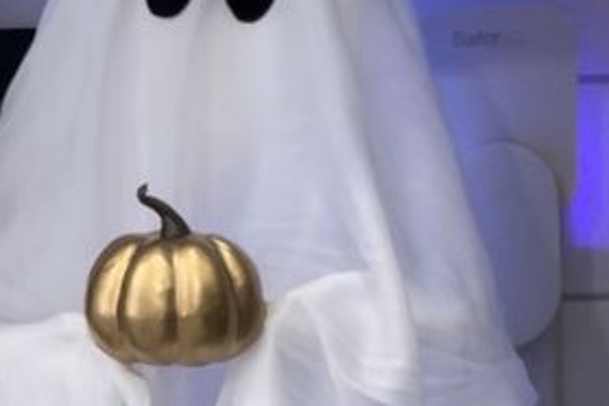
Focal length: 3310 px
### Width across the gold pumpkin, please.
58 millimeters

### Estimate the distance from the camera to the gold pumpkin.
1080 millimeters

